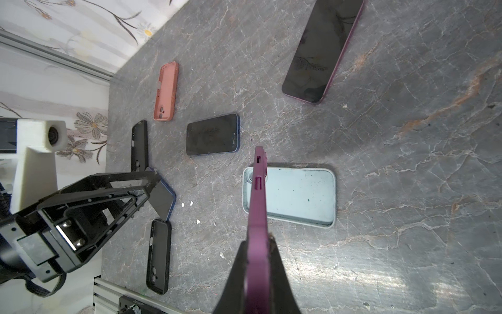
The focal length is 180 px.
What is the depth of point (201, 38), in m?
0.429
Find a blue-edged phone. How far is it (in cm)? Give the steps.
Position in the image: (213, 134)
Edge pixels: (211, 118), (214, 153)
Span in pixels = √((214 - 211)² + (153 - 118)²) = 35 px
Real span ≈ 7.0 cm
Distance from the camera = focal length · real span / span in pixels = 180 · 7.0 / 35 = 36.0 cm
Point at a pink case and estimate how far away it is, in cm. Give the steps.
Position in the image: (165, 91)
Edge pixels: (162, 121), (170, 62)
Span in pixels = √((170 - 162)² + (121 - 62)²) = 60 px
Real span ≈ 15.4 cm
Distance from the camera = focal length · real span / span in pixels = 180 · 15.4 / 60 = 46.2 cm
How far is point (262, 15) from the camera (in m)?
0.336
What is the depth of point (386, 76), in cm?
22.2
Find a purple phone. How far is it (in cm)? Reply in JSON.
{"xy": [259, 190], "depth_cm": 9.2}
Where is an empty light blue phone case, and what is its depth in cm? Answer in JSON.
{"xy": [298, 195], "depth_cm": 26.5}
